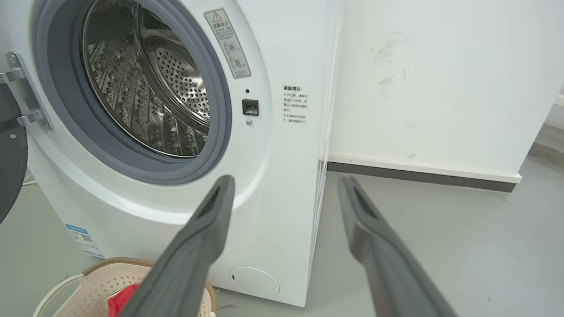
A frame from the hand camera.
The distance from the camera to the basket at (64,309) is 47.3 cm.
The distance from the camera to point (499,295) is 63.1 cm.
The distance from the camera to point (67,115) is 46.7 cm.
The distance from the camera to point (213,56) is 34.7 cm.
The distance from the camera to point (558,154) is 111.5 cm.
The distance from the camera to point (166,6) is 32.6 cm.
